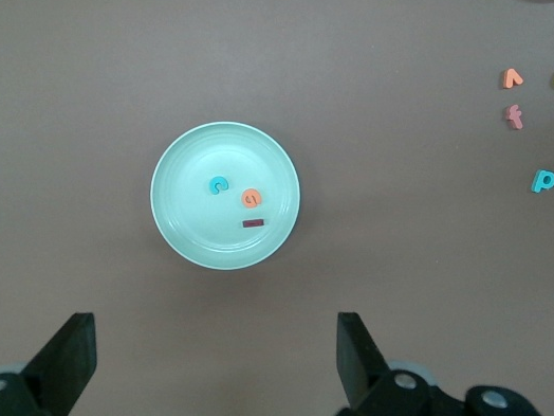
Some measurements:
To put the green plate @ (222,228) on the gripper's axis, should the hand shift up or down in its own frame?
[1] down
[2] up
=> [1] down
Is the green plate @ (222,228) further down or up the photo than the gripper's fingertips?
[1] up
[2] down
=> [1] up
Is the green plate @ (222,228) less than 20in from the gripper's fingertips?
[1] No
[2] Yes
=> [2] Yes
